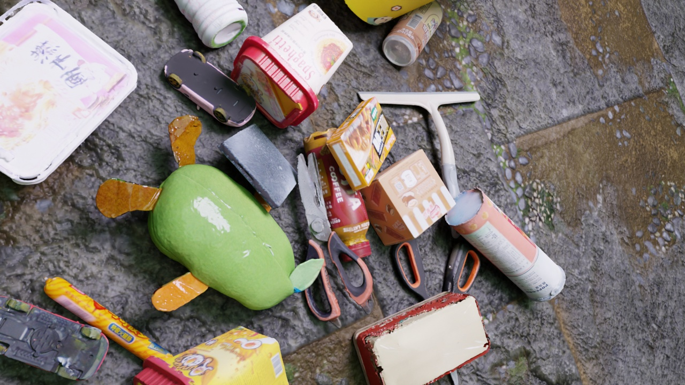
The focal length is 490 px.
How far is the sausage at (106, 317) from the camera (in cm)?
51.6
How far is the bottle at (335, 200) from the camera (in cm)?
65.9
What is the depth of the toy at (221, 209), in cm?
55.8
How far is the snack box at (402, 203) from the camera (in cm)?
69.4
